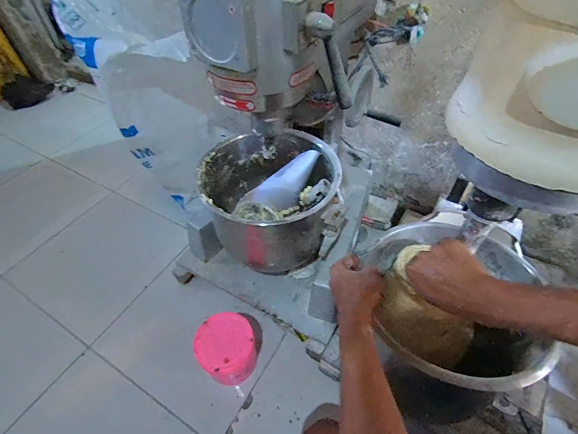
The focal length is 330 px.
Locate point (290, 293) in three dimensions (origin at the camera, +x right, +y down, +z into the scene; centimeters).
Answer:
(0.4, 18.6, 79.2)

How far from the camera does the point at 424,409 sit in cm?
65.3

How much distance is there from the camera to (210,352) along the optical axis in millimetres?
661

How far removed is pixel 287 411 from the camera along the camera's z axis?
69.1cm

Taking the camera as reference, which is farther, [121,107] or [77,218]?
[77,218]

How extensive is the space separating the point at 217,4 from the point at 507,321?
0.48 meters

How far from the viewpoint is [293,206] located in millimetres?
700

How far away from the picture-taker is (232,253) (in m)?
0.73

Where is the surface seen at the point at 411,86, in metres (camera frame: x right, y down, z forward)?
(0.292, -0.309, 0.776)

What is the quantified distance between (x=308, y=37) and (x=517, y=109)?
26.6 cm

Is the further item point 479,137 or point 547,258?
point 547,258

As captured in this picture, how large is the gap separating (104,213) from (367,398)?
44.24 inches

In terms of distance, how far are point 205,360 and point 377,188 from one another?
68.7 cm

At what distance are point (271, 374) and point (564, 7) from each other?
0.75m

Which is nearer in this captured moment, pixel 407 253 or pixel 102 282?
pixel 407 253

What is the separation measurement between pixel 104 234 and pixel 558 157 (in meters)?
1.23

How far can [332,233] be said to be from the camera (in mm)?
690

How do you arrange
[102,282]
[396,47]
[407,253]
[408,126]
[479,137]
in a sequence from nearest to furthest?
[479,137] → [407,253] → [396,47] → [408,126] → [102,282]

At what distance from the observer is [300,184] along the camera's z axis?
27.43 inches

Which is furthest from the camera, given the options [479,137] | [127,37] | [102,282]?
[102,282]

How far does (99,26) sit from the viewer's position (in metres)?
0.69

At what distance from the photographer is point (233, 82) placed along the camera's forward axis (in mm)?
465

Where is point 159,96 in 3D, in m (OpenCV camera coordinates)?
(-0.316, -0.293, 0.795)
